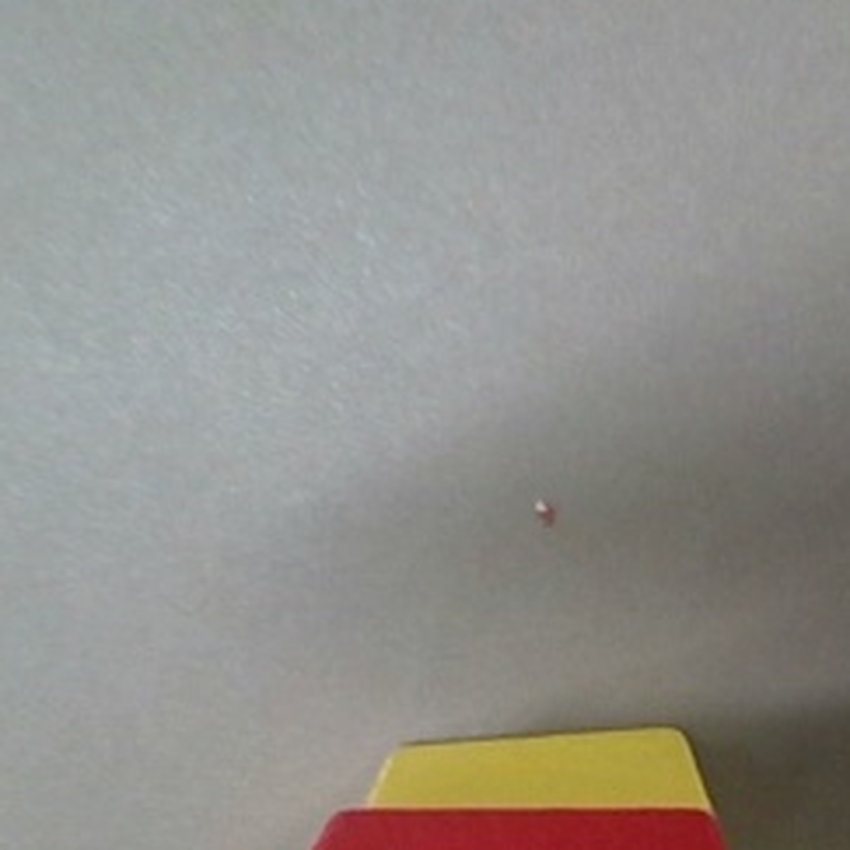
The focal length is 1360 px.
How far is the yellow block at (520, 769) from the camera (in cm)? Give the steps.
Actual size ≈ 5.0 cm
Edges: (383, 768), (698, 771)
Size in pixels = √((698 - 383)² + (771 - 768)²) = 315 px
Distance from the camera = focal length × actual size / size in pixels = 1360 × 5.0 / 315 = 21.6 cm
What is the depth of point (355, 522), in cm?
22.1
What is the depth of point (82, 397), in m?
0.22
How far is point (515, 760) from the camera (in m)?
0.22
